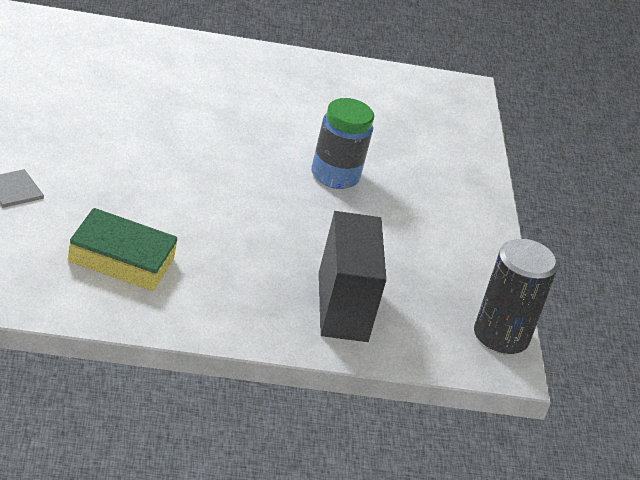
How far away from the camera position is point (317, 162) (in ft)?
6.616

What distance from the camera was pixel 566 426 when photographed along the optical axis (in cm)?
302.7

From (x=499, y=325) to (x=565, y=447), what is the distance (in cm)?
122.3

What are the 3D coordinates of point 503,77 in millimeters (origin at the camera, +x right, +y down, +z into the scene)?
(442, -391, 3945)

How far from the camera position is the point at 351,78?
223.2cm

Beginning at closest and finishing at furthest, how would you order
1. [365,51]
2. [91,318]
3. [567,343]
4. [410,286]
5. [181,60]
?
[91,318]
[410,286]
[181,60]
[567,343]
[365,51]

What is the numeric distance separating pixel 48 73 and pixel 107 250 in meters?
0.391

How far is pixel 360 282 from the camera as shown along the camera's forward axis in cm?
176.1

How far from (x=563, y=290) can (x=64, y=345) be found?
5.838ft

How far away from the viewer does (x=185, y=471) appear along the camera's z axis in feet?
9.044

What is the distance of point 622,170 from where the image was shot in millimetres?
3730

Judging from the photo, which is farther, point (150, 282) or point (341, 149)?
point (341, 149)

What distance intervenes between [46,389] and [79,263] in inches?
42.10

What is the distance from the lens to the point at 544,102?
3.892 metres

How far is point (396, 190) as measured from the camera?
2051 mm

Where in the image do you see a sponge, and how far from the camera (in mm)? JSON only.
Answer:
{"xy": [122, 249], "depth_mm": 1808}

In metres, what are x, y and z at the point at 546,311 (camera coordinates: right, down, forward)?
(0.453, 0.143, 3.279)

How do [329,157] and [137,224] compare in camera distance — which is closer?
[137,224]

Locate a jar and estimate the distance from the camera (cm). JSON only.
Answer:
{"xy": [343, 143], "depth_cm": 197.9}
